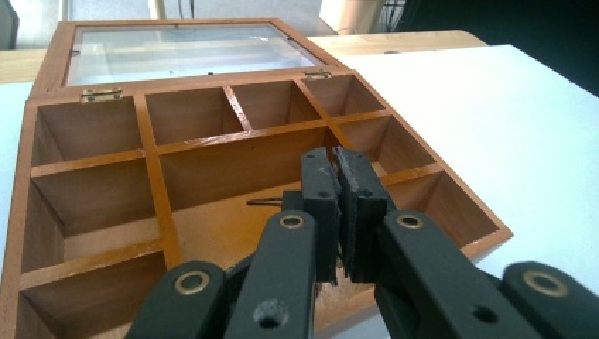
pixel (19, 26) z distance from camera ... 1.471 m
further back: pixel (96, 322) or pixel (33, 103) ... pixel (33, 103)
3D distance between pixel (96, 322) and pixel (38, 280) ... 0.046 m
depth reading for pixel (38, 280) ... 0.129 m
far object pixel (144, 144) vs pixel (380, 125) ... pixel (380, 125)
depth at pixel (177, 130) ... 0.253 m
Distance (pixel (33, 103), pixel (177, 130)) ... 0.091 m
